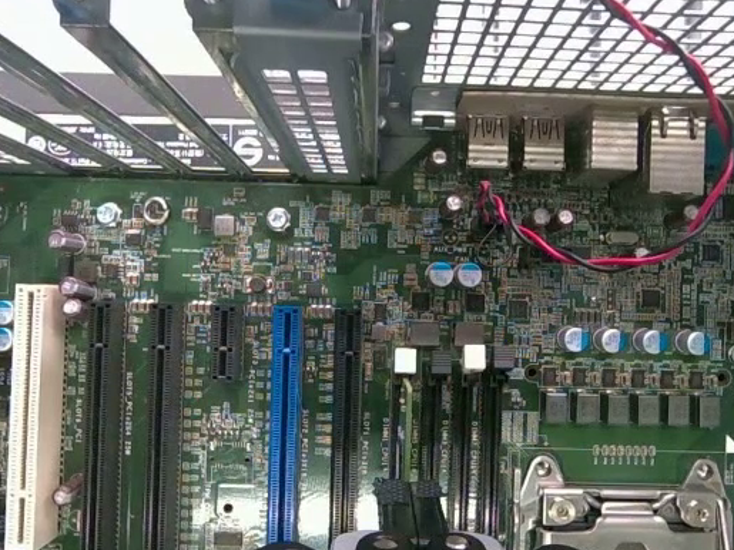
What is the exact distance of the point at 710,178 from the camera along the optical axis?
19.2 cm

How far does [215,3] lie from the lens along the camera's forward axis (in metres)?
0.086

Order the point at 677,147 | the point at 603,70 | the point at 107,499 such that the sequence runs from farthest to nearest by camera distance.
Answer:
the point at 107,499
the point at 677,147
the point at 603,70

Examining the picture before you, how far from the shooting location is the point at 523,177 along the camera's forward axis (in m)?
0.192

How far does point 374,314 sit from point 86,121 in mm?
103

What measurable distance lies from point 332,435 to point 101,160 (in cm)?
11.5

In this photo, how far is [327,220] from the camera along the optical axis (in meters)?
0.194

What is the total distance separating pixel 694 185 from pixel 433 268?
0.269ft

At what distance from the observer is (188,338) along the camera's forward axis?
0.194m

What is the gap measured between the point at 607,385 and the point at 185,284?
0.149 m

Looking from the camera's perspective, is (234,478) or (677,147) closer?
(677,147)

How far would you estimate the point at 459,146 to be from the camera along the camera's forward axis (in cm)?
18.8

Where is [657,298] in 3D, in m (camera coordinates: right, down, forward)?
(0.100, 0.008, 0.190)

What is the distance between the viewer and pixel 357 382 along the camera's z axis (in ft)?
0.617

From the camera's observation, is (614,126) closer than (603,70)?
No

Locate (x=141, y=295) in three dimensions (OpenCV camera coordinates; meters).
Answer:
(-0.077, 0.007, 0.194)

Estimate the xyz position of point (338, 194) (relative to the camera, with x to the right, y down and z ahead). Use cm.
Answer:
(-1.0, -2.8, 19.5)

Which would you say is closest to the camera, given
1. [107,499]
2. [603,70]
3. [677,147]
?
[603,70]

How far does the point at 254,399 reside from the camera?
192 millimetres

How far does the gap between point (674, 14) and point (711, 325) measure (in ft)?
0.388

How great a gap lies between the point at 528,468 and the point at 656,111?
0.396ft

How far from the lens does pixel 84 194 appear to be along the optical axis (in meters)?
0.196

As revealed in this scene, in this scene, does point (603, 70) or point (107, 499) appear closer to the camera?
point (603, 70)
